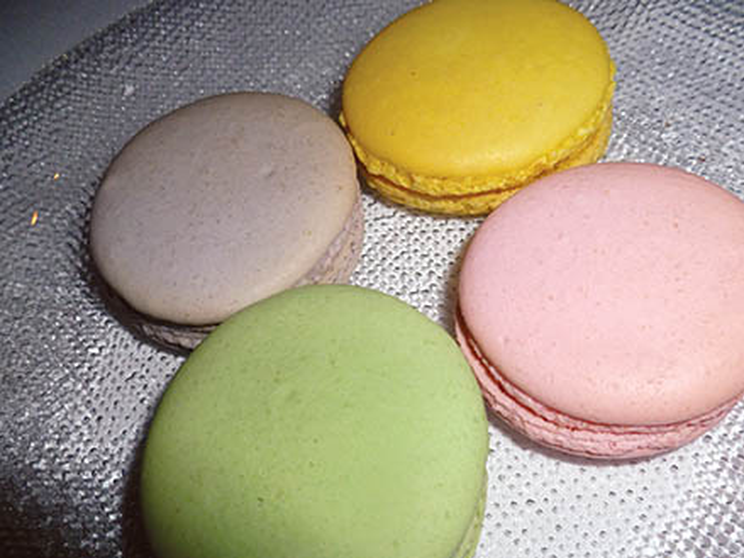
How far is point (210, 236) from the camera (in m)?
0.11
